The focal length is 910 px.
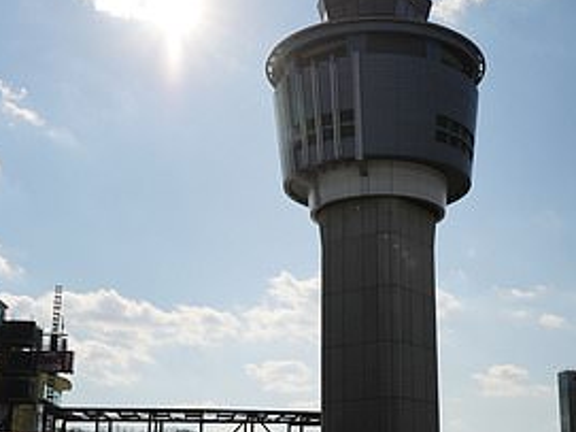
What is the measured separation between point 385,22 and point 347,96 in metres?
5.02

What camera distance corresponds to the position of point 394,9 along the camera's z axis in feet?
187

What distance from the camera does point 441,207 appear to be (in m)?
53.6

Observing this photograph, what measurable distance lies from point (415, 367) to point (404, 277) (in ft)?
16.5

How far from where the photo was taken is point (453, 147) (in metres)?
53.8

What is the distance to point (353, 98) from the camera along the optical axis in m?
52.5

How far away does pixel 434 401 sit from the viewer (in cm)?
5068

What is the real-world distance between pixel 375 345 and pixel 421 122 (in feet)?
43.1

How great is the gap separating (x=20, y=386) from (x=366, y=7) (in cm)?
4282

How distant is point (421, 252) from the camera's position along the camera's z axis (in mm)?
52452

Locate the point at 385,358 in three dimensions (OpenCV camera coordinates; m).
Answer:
(5.40, 7.80, 49.27)

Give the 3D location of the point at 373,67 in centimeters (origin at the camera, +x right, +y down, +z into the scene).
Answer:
(501, -865, 5271)

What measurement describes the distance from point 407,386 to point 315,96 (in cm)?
1772

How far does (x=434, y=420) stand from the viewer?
5026 cm

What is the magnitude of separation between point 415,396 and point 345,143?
584 inches

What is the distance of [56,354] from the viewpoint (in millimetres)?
80223

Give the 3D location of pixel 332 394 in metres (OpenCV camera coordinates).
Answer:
(2.57, 10.06, 50.95)

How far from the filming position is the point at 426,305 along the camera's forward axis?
2036 inches
